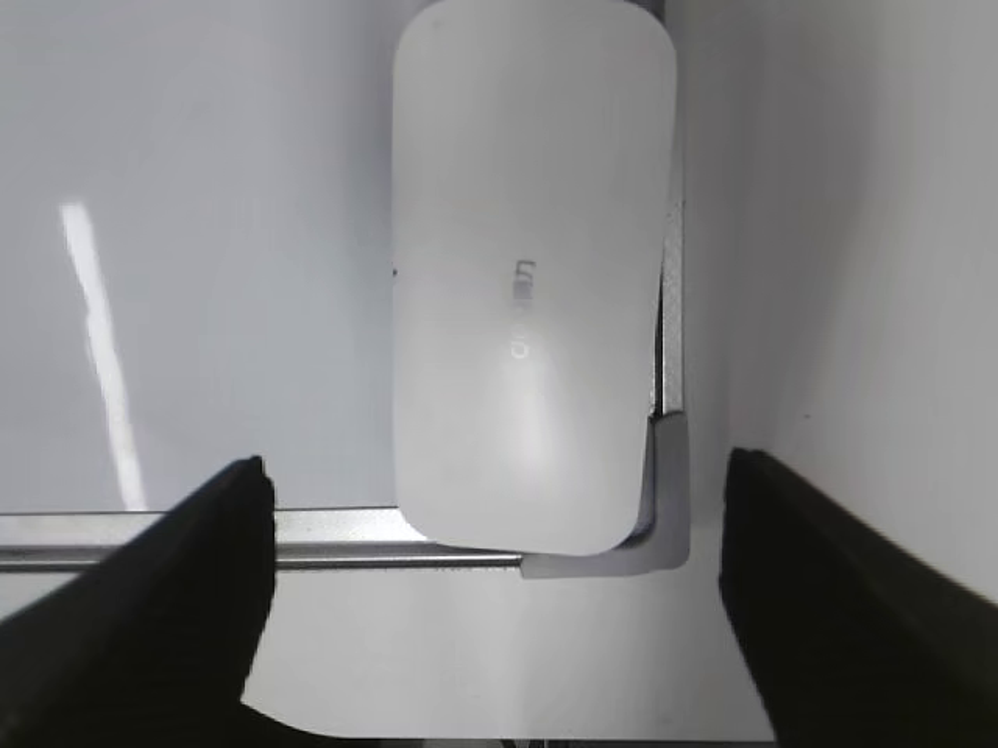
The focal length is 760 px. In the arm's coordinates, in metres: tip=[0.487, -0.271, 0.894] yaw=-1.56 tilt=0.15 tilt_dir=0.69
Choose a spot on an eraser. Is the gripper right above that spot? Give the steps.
Eraser: at (530, 264)
Where the gripper would land: (516, 370)
Offset right in the picture ≈ 0.003 m
Offset up in the picture ≈ 0.025 m
Picture right, in the arm's axes = (cos(yaw), sin(yaw)) = (cos(-1.56), sin(-1.56)) = (0.011, -1.000)
Picture up, in the arm's axes = (-sin(yaw), cos(yaw)) = (1.000, 0.011)
Move = offset right × picture right + offset up × picture up = 0.003 × (0.011, -1.000) + 0.025 × (1.000, 0.011) = (0.025, -0.003) m
Target = tip + move = (0.487, -0.271) + (0.025, -0.003) = (0.512, -0.274) m
Distance to move = √(0.025² + (-0.003)²) = 0.025 m
Lined up (within 0.02 m)? 0.025 ≥ 0.02, so no
